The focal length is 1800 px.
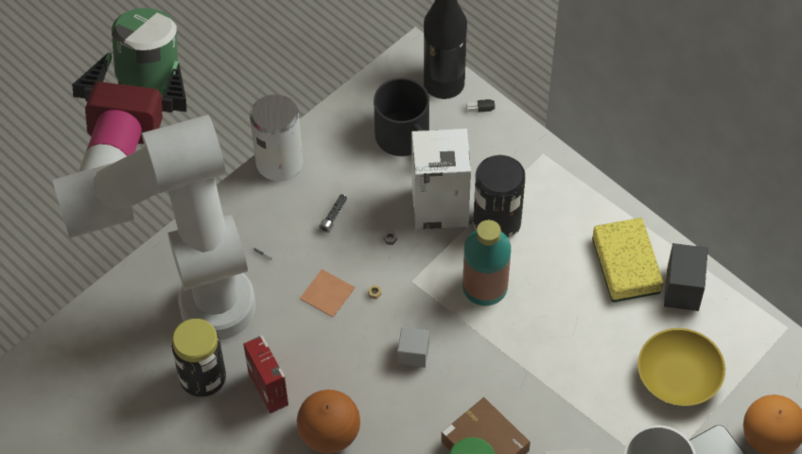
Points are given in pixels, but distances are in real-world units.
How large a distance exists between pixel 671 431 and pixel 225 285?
592 mm

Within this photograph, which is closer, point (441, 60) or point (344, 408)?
point (344, 408)

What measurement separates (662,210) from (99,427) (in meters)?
1.257

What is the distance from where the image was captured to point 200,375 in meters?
2.273

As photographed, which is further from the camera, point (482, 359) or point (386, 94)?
point (386, 94)

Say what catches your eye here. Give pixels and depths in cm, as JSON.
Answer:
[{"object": "tile", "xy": [327, 293], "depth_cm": 240.6}, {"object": "jar", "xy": [144, 48], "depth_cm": 236.7}]

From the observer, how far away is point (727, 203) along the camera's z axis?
3011 millimetres

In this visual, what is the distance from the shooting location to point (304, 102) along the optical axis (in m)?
3.398

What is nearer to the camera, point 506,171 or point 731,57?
point 506,171

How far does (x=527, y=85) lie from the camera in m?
3.415

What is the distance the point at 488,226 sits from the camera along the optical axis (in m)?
2.295

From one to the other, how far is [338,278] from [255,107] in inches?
10.08

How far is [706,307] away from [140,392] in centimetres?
75.5

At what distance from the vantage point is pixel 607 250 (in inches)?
94.69

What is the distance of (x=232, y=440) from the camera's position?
2.295 m

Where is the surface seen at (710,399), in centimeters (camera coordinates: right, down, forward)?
(40.0, 22.3, 232.0)

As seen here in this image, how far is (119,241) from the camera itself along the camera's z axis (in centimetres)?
323.7

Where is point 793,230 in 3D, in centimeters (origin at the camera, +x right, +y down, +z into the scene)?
(63.6, 0.5, 291.4)
